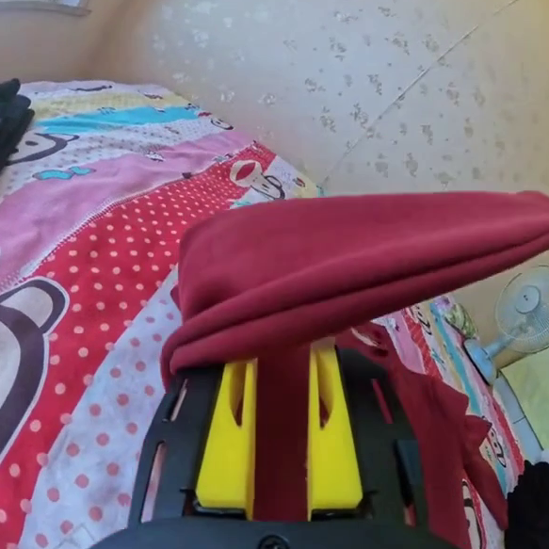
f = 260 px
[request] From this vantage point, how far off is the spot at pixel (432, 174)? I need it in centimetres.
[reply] Around 119 centimetres.
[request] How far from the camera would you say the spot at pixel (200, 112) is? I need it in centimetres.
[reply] Around 109 centimetres.
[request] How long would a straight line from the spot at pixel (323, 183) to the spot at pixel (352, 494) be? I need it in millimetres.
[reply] Around 1375 millimetres.
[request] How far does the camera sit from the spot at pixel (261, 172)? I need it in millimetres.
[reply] Around 837 millimetres.
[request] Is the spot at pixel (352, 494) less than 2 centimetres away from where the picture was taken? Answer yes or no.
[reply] No.
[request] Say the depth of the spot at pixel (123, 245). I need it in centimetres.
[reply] Around 28 centimetres.
